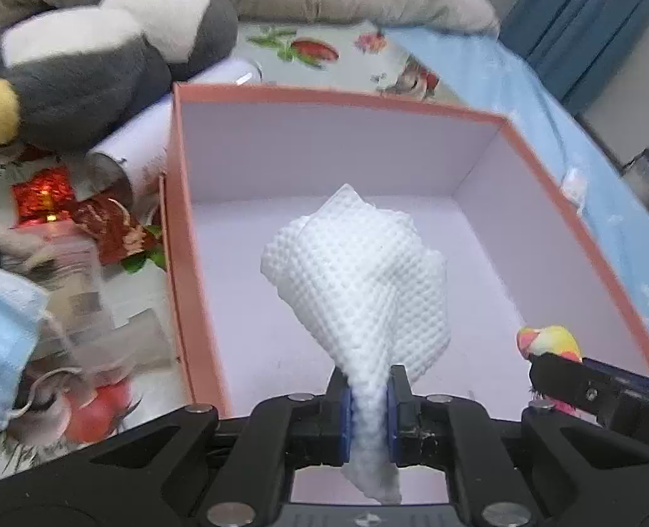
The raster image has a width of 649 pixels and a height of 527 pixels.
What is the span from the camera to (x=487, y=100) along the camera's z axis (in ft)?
2.238

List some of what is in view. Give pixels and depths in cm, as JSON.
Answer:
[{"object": "white dimpled cloth", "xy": [365, 282], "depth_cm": 15.4}]

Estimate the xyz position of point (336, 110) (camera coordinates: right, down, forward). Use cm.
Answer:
(0.8, -12.0, 35.6)

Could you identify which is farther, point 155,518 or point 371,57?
point 371,57

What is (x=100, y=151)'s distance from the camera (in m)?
0.327

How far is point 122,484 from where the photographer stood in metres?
0.063

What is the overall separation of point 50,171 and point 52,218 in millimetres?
41

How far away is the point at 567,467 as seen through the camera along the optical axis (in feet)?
0.207

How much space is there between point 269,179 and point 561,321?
0.284 m

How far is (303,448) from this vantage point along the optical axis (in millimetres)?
92

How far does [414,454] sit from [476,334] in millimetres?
323

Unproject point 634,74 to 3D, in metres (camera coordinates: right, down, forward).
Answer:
(1.495, -0.947, 1.789)

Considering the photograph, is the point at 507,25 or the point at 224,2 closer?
the point at 224,2

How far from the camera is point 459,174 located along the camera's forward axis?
46.4cm

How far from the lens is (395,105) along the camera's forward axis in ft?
1.217

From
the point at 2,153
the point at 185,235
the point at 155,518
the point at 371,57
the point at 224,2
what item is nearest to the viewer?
the point at 155,518

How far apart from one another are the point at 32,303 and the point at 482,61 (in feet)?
2.693

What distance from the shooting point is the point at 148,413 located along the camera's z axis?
0.920 feet
